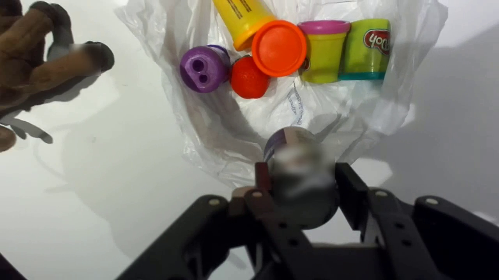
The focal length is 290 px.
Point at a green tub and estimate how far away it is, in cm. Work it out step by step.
Pixel: (366, 48)
Edge pixels: (364, 19), (364, 79)
Size in pixels = 79 − 19 = 60 px
Real size ≈ 5.5 cm
Depth = focal length × real size / size in pixels = 290 × 5.5 / 60 = 26.6 cm
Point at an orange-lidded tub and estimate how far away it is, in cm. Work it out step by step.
Pixel: (278, 48)
Edge pixels: (279, 20), (279, 77)
Size in pixels = 77 − 20 = 57 px
Real size ≈ 5.0 cm
Depth = focal length × real size / size in pixels = 290 × 5.0 / 57 = 25.4 cm
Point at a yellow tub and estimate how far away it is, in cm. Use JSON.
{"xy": [241, 17], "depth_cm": 26.9}
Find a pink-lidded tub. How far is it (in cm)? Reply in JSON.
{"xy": [322, 54], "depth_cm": 27.2}
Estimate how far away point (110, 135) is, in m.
0.389
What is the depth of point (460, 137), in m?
0.328
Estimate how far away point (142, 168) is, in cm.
40.2
